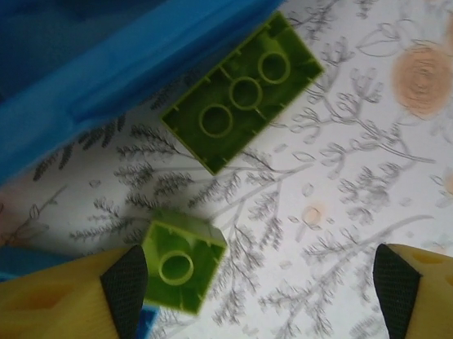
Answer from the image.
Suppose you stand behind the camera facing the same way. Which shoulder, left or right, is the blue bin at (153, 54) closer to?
left

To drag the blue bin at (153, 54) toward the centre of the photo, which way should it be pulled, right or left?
right

